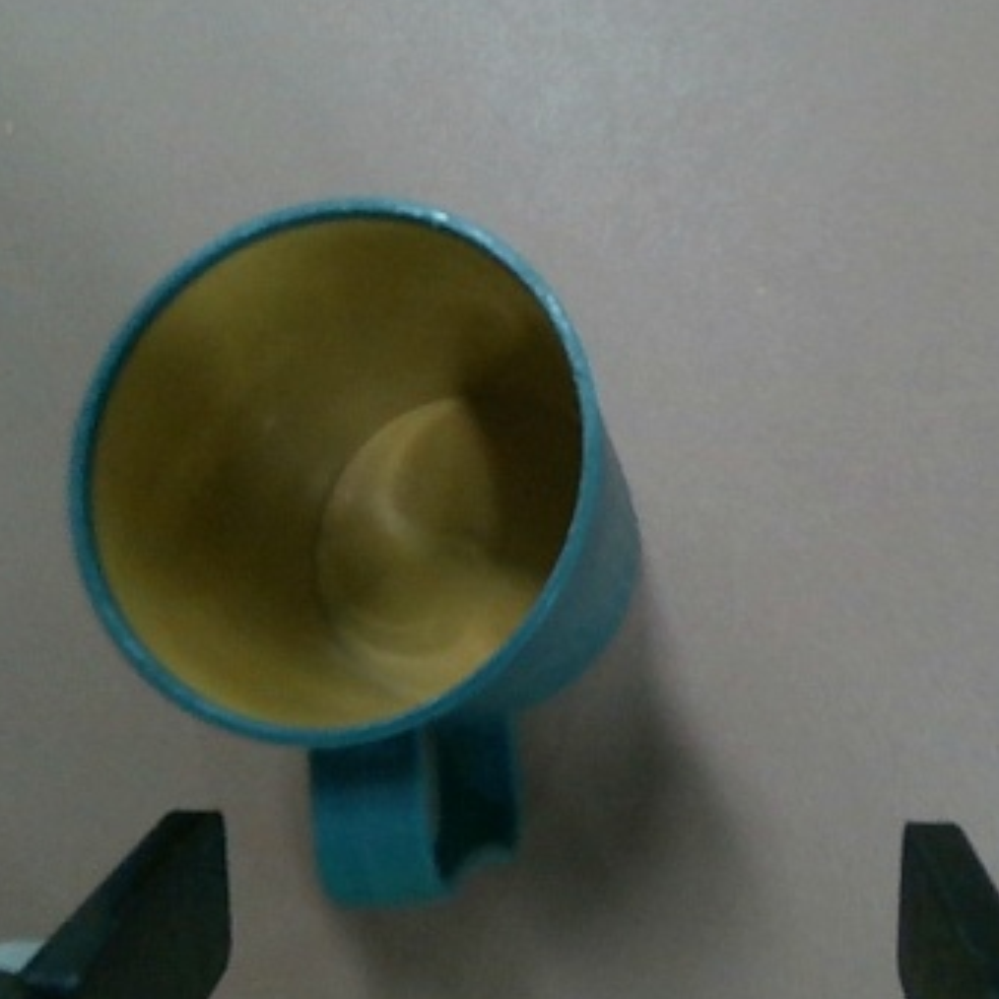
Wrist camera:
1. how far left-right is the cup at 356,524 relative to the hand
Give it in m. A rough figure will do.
Close to 0.05 m left.
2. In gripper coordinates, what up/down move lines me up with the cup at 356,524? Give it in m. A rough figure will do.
Shift 0.04 m up.
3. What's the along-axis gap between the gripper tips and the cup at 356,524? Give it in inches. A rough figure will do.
4 in more.
